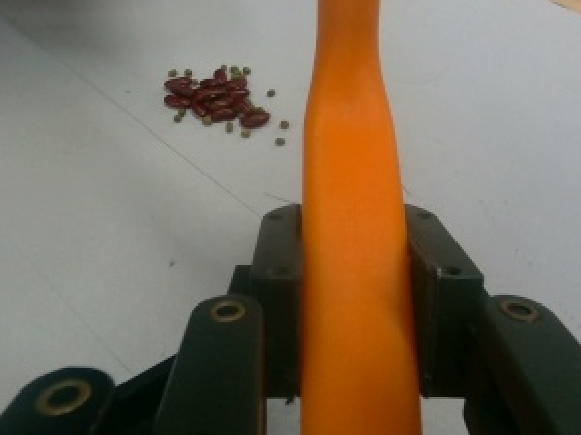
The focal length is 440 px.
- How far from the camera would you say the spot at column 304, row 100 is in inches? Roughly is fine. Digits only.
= 11
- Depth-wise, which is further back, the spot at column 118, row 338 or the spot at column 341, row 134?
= spot at column 118, row 338
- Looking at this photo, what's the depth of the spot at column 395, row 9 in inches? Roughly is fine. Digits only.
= 13
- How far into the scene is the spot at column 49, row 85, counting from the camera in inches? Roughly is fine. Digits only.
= 11
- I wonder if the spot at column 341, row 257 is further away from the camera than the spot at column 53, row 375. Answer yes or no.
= Yes.
